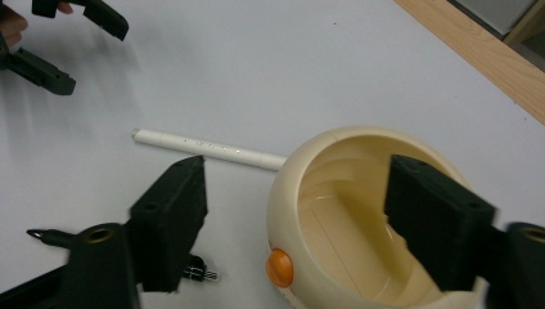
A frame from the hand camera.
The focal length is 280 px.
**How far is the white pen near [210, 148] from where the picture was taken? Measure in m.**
The z-distance from the camera to the white pen near [210, 148] is 0.245 metres.

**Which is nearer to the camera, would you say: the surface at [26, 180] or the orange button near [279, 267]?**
In the comparison between the surface at [26, 180] and the orange button near [279, 267], the closer to the camera is the orange button near [279, 267].

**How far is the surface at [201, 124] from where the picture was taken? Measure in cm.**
Seen from the camera, the surface at [201, 124] lies at a depth of 26.4 centimetres.

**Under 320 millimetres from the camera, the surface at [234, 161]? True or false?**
True.

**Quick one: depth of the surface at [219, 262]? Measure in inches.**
The z-distance from the camera to the surface at [219, 262] is 8.1 inches.

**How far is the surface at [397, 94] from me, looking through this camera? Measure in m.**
The z-distance from the camera to the surface at [397, 94] is 0.285 metres.

